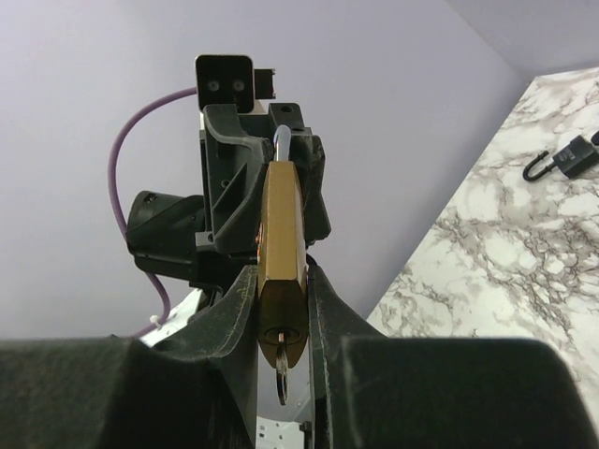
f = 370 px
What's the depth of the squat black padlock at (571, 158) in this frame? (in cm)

54.0

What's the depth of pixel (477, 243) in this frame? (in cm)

64.6

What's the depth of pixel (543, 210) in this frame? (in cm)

56.5

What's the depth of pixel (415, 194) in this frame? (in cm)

79.4

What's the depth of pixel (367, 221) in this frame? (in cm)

78.6

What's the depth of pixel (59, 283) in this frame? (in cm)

67.1

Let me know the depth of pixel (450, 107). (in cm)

76.2

